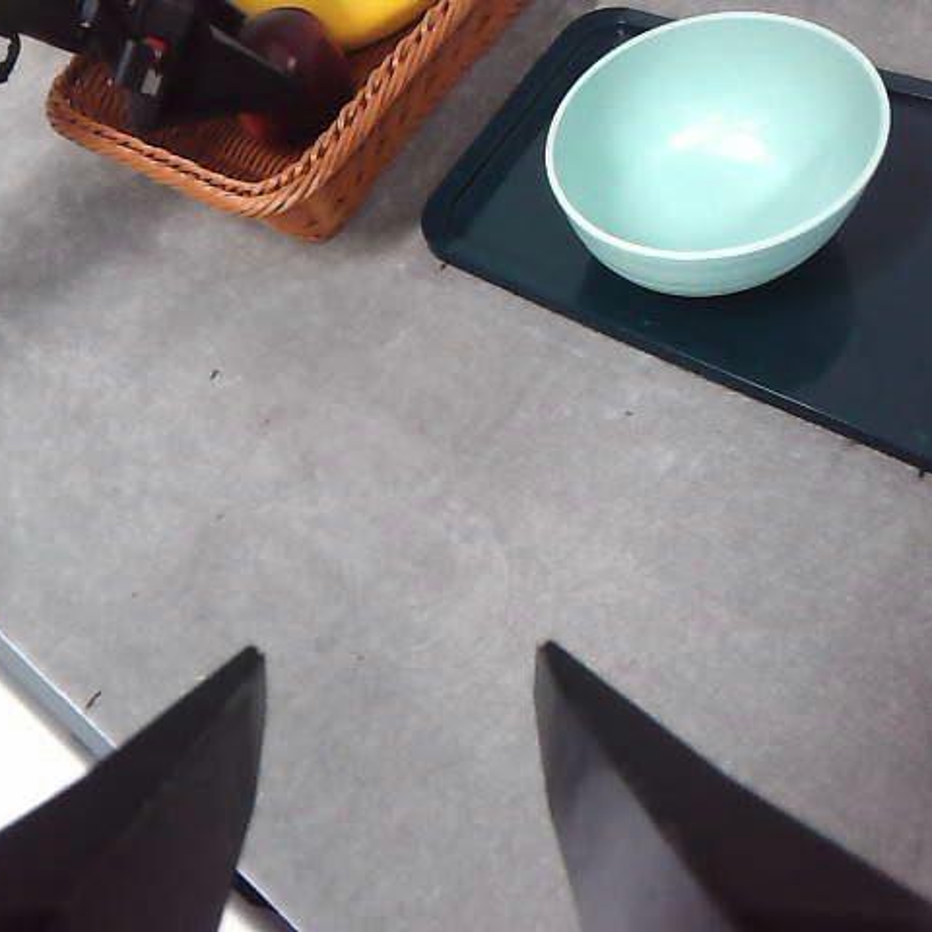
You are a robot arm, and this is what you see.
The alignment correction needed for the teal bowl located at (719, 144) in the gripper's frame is 14 cm to the right and 6 cm up.
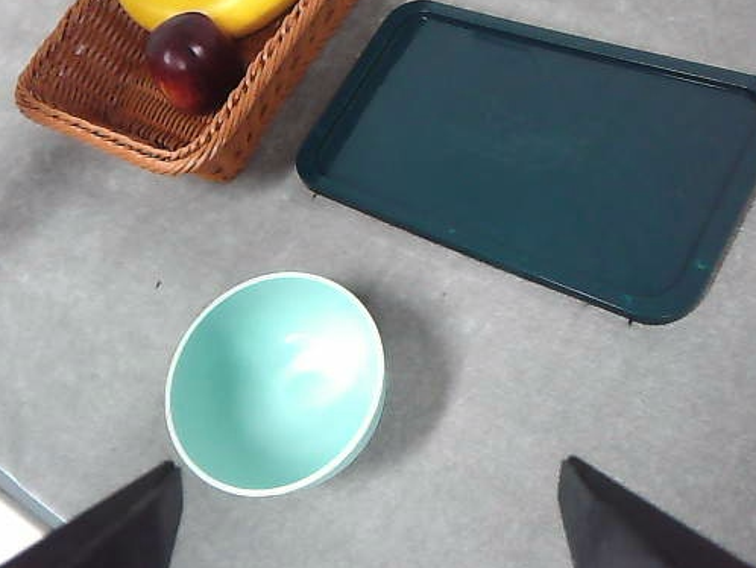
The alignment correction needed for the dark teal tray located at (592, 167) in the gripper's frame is 13 cm to the right and 1 cm up.
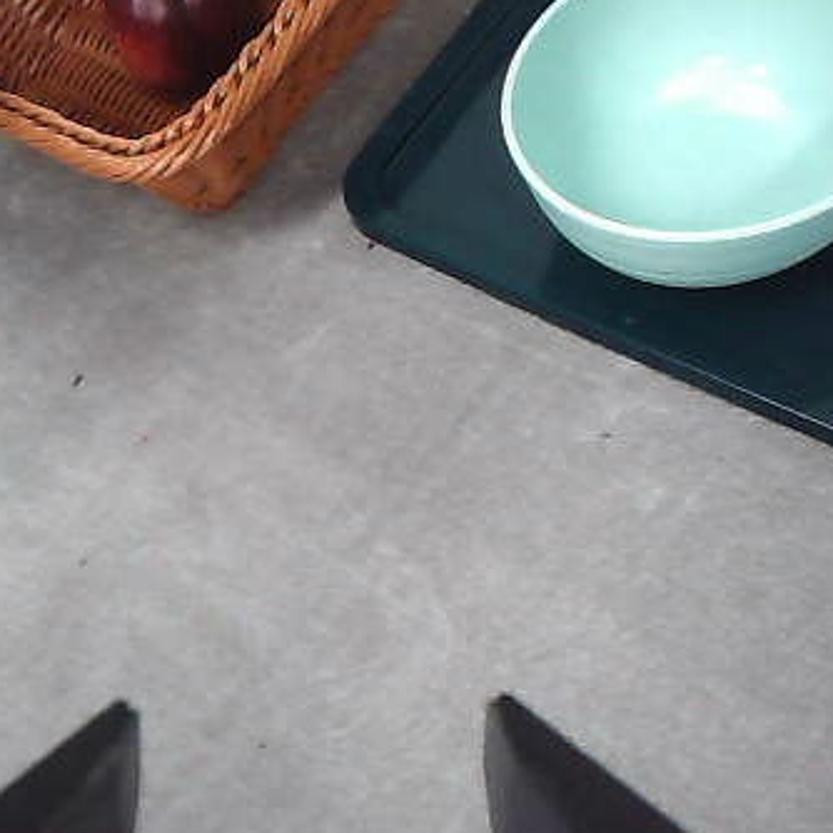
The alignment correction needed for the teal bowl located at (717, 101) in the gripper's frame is 14 cm to the right and 5 cm up.
